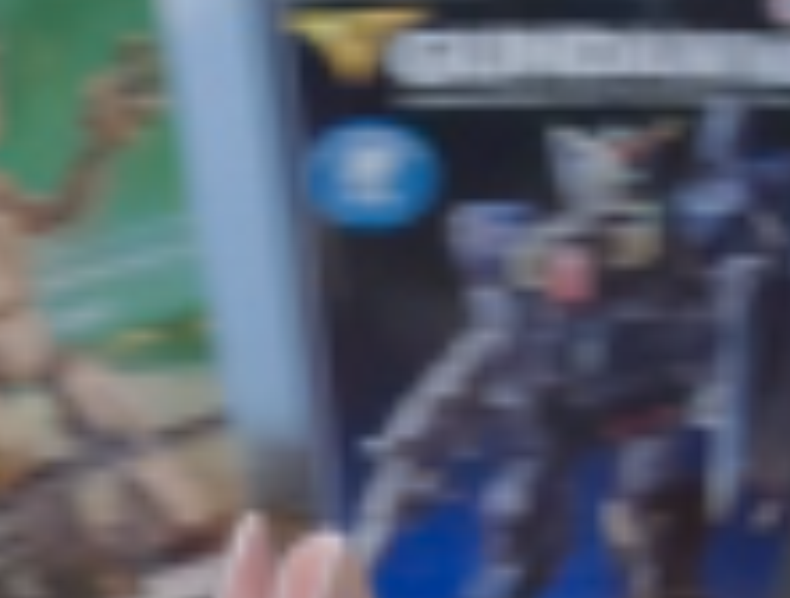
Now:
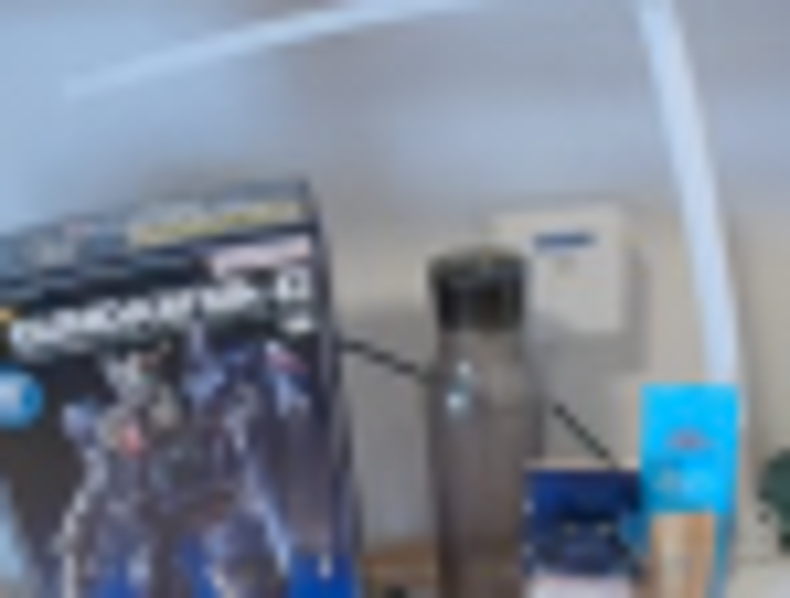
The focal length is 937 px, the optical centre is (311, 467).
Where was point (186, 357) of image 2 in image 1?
[697, 152]
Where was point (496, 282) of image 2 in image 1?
out of view
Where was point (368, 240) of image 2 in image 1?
hidden
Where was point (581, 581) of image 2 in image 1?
out of view
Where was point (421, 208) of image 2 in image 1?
out of view
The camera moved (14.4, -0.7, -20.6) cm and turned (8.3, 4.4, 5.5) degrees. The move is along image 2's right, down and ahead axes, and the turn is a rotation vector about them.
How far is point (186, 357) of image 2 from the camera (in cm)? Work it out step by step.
Same point in image 1: (697, 152)
Lens distortion: too large to triangulate
Estimated depth: about 46.1 cm
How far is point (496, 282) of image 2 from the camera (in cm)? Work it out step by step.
Same point in image 1: out of view, so can't triangulate
Estimated depth: about 49.0 cm
